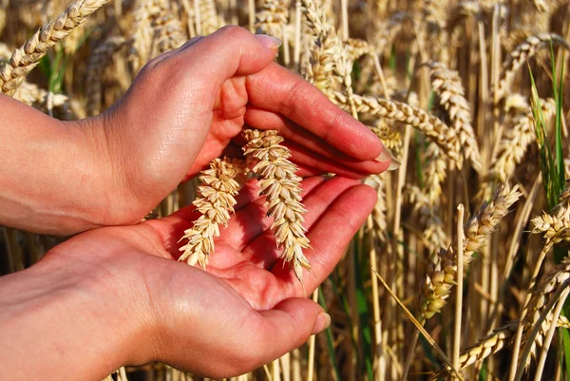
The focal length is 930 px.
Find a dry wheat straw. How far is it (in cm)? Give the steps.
Pixel: (279, 195)
Edge pixels: (260, 132), (302, 280)
Span in the image = sqrt((302 - 260)**2 + (280 - 132)**2) = 154 px
Real span ~ 8.0 cm
Depth = focal length * real span / span in the image = 930 * 8.0 / 154 = 48.3 cm
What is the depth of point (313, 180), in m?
0.596
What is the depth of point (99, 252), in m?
0.499
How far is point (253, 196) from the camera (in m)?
0.596
